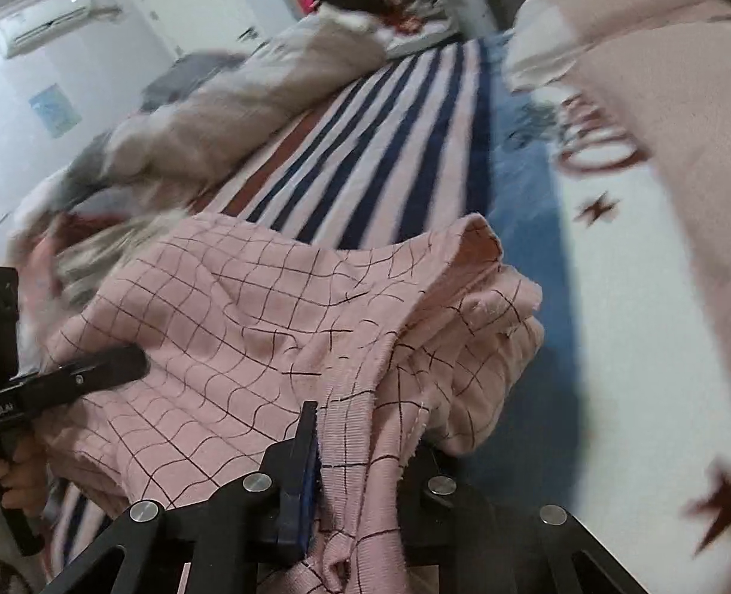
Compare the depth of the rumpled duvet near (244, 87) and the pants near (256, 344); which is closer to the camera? The pants
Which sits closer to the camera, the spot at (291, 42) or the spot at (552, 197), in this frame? The spot at (552, 197)
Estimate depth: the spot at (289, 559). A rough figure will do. 6 centimeters
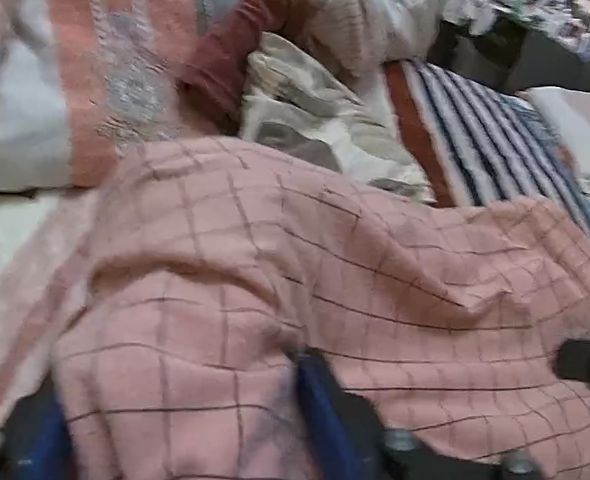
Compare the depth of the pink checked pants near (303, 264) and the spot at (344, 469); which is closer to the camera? The spot at (344, 469)
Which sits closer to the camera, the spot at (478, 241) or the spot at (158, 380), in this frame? The spot at (158, 380)
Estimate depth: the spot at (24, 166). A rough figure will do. 30 centimeters
